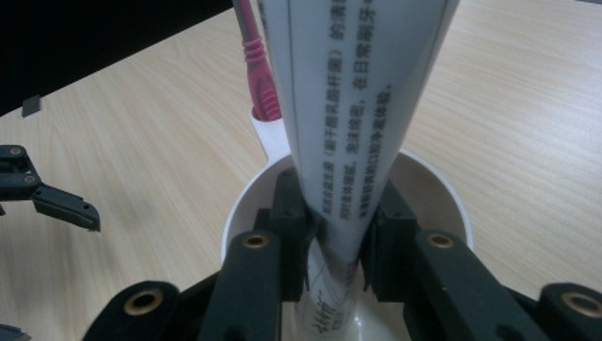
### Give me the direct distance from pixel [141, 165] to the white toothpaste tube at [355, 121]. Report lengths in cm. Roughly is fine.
28

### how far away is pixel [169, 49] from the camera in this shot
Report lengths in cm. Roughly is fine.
43

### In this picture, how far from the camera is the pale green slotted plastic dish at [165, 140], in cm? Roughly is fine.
not in the image

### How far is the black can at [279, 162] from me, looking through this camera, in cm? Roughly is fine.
black can not found

